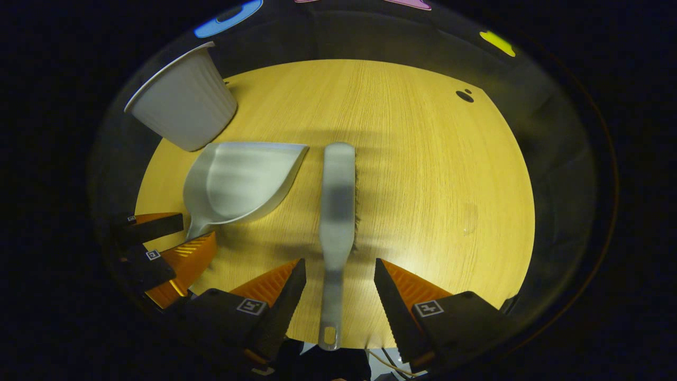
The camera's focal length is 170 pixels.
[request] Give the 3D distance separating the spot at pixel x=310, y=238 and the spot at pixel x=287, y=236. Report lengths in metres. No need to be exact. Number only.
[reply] 0.03
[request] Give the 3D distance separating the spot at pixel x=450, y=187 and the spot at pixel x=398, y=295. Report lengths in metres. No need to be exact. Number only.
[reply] 0.21
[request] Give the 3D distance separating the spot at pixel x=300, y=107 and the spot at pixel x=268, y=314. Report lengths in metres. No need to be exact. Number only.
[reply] 0.33
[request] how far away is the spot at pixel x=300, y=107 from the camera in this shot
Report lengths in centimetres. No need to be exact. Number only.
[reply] 27
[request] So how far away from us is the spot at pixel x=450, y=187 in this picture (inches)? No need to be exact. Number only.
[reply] 9
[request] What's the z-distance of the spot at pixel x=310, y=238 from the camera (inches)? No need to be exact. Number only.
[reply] 8
